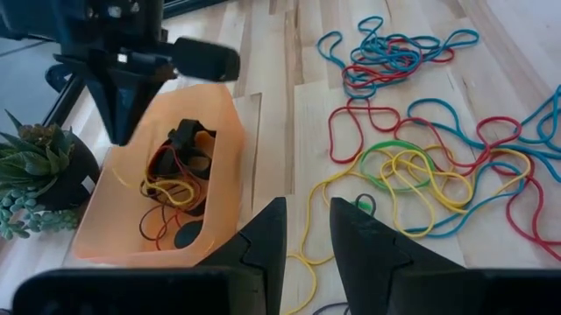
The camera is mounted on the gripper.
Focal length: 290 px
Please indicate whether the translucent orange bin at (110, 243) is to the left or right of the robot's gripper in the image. Left
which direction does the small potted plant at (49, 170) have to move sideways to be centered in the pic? Right
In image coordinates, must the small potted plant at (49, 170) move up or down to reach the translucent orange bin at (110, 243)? Down
